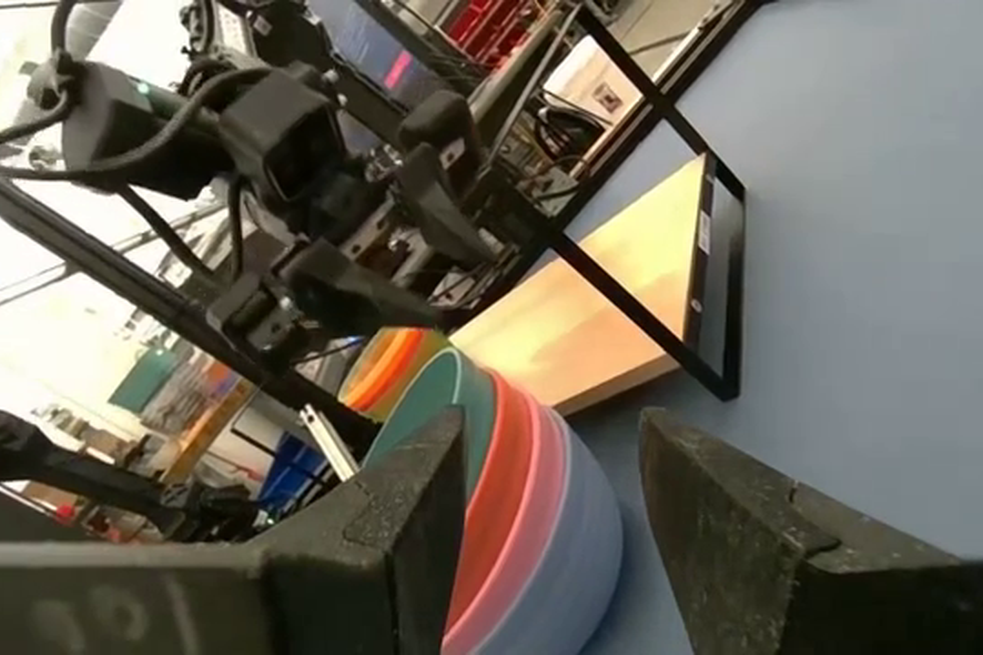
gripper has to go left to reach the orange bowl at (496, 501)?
Yes.
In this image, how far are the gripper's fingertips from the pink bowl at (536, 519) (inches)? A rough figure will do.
It measures 6 inches.
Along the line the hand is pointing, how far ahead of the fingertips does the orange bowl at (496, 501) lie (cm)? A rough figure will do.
Approximately 10 centimetres.
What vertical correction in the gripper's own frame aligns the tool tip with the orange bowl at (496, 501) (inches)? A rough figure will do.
The gripper should go 4 inches down.
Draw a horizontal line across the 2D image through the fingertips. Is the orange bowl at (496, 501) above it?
No.
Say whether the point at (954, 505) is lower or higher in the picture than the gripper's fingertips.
In the picture, the point at (954, 505) appears lower than the gripper's fingertips.
